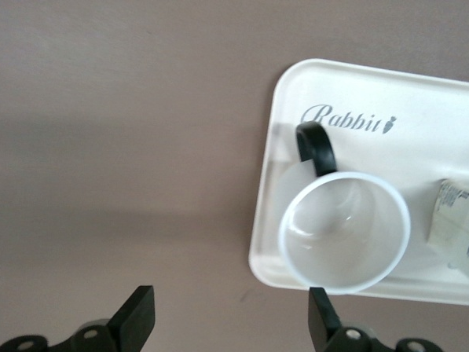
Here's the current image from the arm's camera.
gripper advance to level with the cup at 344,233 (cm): 14.0
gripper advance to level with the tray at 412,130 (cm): 13.0
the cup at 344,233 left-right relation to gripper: right
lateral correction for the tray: right
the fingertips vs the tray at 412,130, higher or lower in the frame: lower
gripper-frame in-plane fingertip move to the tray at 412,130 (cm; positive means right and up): [16.3, 10.9]
